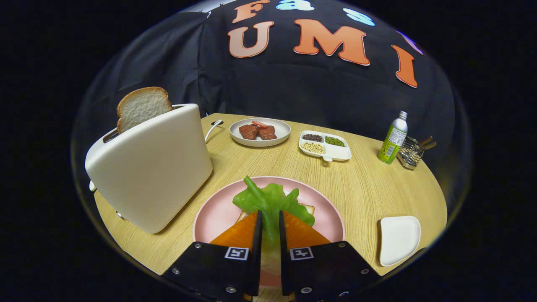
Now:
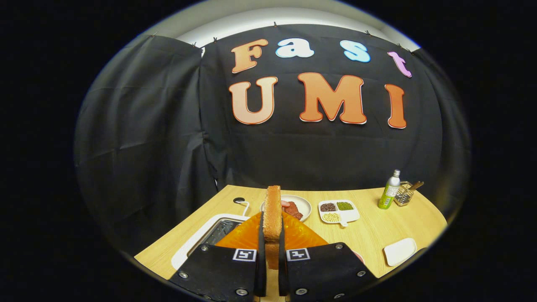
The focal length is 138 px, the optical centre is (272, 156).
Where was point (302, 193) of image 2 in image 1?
[288, 122]
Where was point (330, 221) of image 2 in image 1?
[310, 152]
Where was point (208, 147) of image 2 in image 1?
[202, 81]
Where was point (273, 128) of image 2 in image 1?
[266, 60]
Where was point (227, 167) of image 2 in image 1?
[220, 101]
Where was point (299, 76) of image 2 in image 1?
[296, 21]
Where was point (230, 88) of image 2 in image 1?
[229, 33]
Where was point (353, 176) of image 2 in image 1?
[352, 119]
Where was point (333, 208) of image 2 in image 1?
[319, 139]
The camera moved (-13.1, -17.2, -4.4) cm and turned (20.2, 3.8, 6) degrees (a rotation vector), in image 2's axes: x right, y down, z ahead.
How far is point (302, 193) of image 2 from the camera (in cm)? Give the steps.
Same point in image 1: (288, 122)
Lens distortion: too large to triangulate
Depth by eye ≈ 68.7 cm
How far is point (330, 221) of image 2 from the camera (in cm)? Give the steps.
Same point in image 1: (310, 152)
Lens distortion: too large to triangulate
Depth by eye ≈ 42.5 cm
